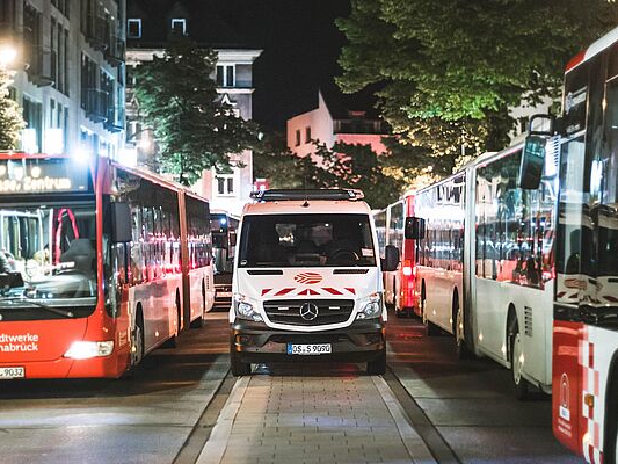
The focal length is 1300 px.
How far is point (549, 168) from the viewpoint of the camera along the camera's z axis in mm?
11786

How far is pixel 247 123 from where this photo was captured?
7355 centimetres

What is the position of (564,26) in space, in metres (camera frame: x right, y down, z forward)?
(5.06, -4.08, 25.71)

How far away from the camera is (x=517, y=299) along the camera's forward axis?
1465cm

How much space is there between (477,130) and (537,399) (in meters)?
25.6

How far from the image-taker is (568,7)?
25793 millimetres

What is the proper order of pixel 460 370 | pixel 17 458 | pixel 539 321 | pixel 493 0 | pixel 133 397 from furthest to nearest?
pixel 493 0
pixel 460 370
pixel 133 397
pixel 539 321
pixel 17 458

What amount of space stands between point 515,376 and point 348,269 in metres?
3.46

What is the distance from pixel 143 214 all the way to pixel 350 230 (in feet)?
10.1

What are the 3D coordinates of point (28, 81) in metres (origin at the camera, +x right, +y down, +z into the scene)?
(-9.27, -4.96, 42.82)

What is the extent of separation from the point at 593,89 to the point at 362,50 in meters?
31.0

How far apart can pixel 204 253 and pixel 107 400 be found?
50.2 ft

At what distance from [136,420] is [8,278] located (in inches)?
120

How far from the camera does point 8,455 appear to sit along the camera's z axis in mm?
11135

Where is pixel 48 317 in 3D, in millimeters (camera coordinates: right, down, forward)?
(-3102, 1013, 15407)

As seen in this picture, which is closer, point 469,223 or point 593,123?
point 593,123

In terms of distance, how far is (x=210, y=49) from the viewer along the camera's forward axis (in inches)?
2854

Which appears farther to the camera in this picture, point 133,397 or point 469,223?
point 469,223

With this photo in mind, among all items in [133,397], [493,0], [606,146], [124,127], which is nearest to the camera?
[606,146]

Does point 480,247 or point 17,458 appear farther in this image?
point 480,247

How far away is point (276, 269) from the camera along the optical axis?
1781 cm

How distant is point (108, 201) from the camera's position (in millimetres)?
15784

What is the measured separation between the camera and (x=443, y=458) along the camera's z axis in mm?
10768
